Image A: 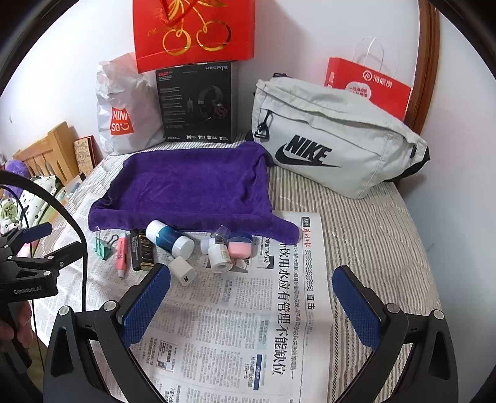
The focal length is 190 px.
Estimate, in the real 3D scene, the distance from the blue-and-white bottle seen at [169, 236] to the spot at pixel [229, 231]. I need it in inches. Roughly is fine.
4 inches
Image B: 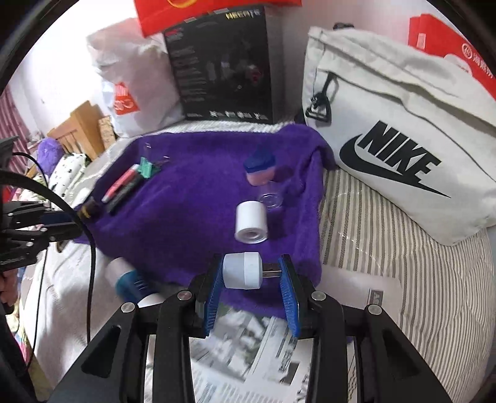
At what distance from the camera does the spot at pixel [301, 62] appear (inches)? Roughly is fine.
11 inches
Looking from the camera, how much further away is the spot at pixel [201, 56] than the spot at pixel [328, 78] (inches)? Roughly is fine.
3 inches
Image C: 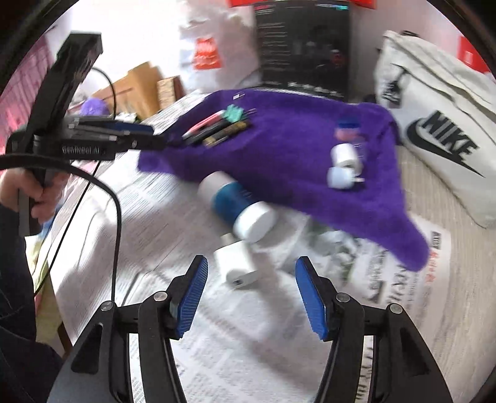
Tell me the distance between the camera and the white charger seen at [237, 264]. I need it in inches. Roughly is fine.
5 inches
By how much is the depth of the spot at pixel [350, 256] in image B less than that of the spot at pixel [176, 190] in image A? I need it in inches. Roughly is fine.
8 inches
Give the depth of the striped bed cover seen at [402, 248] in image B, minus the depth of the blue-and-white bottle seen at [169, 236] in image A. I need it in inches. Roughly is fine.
-4 inches
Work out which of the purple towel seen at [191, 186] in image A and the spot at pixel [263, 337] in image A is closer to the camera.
the spot at pixel [263, 337] in image A
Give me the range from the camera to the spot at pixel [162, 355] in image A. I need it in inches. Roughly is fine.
7 inches
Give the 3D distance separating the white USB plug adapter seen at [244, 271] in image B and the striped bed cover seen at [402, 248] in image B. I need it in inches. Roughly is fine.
7 inches
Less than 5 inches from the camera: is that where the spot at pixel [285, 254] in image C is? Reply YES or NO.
NO
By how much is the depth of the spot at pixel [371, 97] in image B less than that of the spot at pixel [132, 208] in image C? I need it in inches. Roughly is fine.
3 inches
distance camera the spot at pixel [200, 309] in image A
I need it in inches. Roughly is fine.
8 inches
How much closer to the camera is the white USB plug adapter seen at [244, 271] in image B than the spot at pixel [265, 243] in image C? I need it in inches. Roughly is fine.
3 inches
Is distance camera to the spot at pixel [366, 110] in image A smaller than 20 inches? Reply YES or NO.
YES
